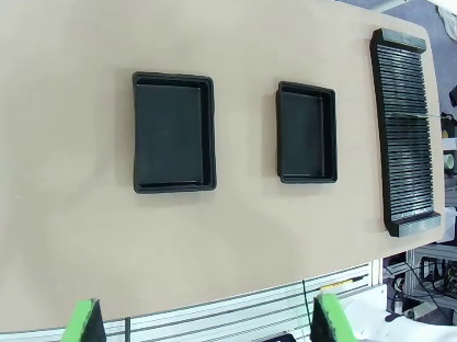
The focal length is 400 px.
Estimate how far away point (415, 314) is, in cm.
205.2
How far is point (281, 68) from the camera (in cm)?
73.9
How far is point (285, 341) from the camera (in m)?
0.90
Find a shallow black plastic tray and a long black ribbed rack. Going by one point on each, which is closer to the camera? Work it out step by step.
Shallow black plastic tray: pixel (174, 104), depth ~ 65.3 cm
Long black ribbed rack: pixel (396, 52), depth ~ 85.0 cm
Compare the depths: 65.3 < 85.0
Closer to the camera: shallow black plastic tray
